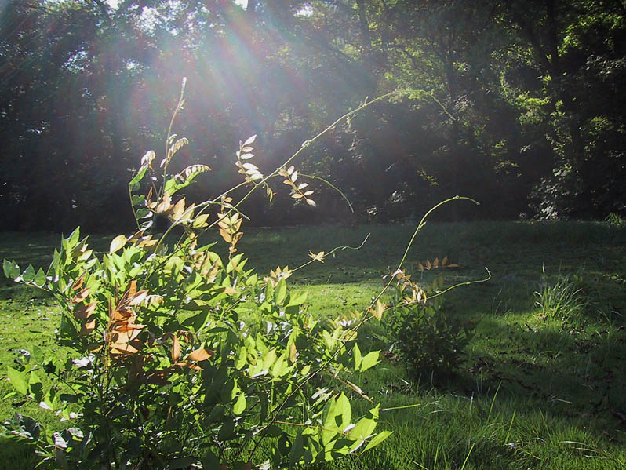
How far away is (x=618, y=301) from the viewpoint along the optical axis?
5.70 m

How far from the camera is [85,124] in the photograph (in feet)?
58.2

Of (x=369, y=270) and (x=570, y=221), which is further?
(x=570, y=221)

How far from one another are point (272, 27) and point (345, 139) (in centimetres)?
449

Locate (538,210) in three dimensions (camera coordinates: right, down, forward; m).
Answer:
(7.10, -0.77, 16.67)

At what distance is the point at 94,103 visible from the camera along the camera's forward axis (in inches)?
704

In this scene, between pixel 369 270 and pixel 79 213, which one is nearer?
pixel 369 270

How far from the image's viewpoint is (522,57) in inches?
696

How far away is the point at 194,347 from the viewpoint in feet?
5.06

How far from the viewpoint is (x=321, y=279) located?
845cm

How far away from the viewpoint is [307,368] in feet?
4.99

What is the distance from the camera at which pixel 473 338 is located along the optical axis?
4.65m

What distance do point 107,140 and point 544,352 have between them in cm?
1683

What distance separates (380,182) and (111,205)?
8703 millimetres

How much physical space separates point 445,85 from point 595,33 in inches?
201

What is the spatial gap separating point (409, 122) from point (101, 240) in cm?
958

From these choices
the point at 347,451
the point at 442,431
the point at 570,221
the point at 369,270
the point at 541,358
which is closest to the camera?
the point at 347,451

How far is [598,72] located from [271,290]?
15117mm

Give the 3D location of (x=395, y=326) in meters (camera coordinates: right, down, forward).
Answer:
(0.59, 0.65, 3.79)

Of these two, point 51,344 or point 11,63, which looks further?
point 11,63

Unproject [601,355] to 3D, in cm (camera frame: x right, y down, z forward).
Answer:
(224, 94, 411)

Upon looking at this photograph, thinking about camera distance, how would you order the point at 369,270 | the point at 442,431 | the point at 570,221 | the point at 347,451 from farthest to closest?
the point at 570,221 → the point at 369,270 → the point at 442,431 → the point at 347,451

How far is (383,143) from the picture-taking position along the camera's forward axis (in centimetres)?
1608
